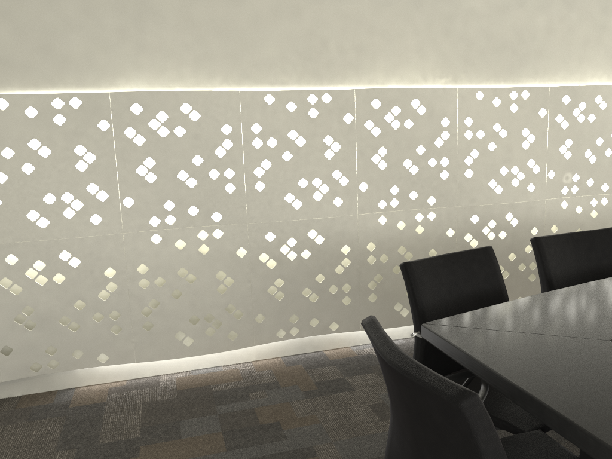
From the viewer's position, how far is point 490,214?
3.04 meters

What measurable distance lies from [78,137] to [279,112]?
3.11 ft

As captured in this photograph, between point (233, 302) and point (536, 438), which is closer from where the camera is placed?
point (536, 438)

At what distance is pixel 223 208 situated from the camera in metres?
2.64

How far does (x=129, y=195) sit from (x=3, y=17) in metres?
0.92

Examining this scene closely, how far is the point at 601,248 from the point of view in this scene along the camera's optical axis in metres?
2.12

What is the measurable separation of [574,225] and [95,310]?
9.09 ft

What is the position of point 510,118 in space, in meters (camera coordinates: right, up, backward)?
(1.16, 0.63, -3.01)

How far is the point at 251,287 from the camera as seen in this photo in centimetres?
273

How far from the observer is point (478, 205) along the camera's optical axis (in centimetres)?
301

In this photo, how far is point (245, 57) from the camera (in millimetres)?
2612

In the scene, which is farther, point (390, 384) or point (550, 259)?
point (550, 259)

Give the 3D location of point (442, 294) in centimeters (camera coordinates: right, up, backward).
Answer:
(45, -21, -175)

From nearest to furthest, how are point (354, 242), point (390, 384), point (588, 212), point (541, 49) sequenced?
point (390, 384) → point (354, 242) → point (541, 49) → point (588, 212)

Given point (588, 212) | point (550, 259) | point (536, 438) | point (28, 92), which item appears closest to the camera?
point (536, 438)

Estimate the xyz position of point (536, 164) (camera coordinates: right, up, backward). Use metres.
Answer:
(1.34, 0.38, -3.09)

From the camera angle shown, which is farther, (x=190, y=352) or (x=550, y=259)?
(x=190, y=352)

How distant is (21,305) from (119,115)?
98cm

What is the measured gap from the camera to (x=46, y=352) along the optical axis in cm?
251

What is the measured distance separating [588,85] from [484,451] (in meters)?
3.00

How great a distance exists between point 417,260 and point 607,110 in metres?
2.18

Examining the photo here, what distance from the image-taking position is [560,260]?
80.5 inches

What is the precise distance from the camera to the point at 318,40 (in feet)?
8.85
